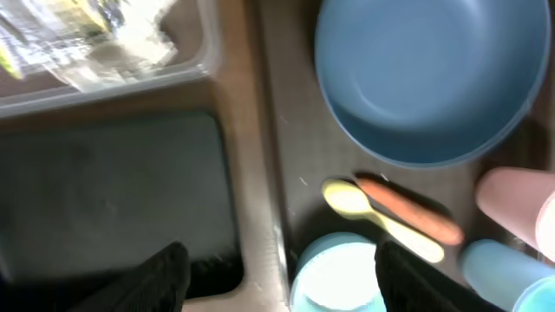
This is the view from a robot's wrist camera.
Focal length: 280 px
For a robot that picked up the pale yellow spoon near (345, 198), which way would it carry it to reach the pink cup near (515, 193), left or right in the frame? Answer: Right
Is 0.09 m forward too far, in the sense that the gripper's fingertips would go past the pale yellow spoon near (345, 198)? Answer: No
